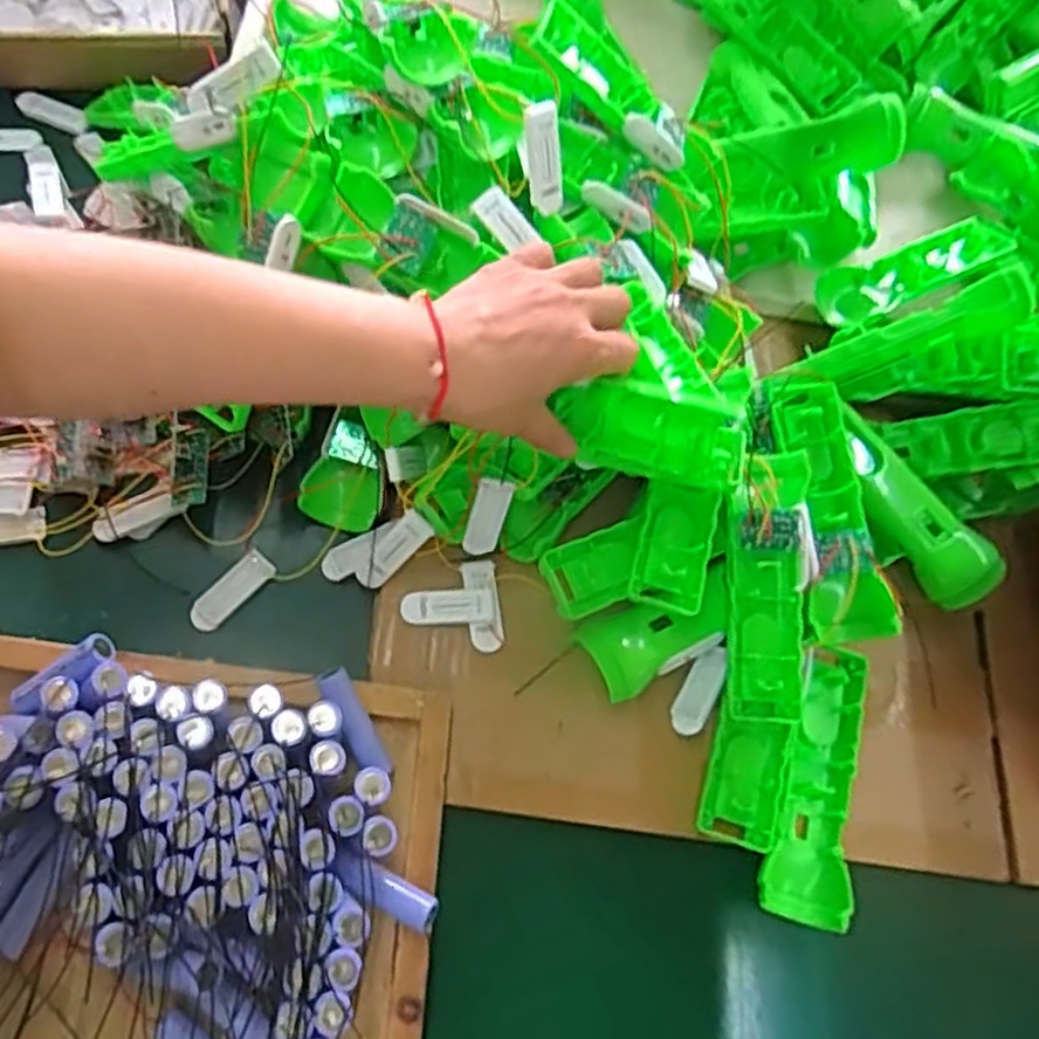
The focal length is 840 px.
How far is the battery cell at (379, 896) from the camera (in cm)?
44.3
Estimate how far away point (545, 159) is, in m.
0.46
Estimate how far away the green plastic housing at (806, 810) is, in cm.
50.6
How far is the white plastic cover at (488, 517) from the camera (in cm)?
50.3
